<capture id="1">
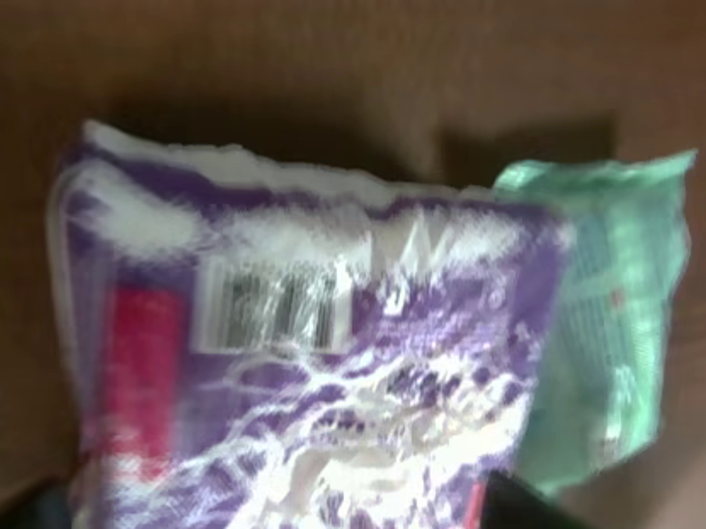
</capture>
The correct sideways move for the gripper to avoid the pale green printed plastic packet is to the left.
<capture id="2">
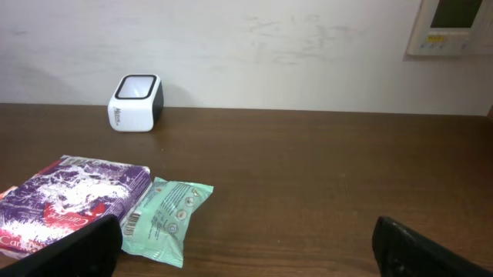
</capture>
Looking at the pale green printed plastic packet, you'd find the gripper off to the right in this shot.
